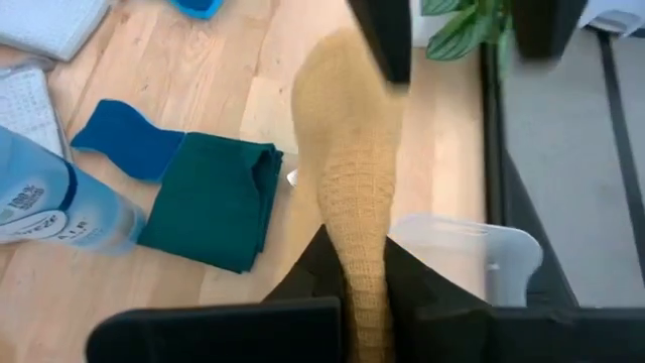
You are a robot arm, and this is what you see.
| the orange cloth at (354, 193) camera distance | 9.1 centimetres |
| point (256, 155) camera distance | 34.7 centimetres |
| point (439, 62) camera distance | 45.4 centimetres |
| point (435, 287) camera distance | 6.5 centimetres |
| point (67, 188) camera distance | 22.5 centimetres |
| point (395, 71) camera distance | 7.5 centimetres |
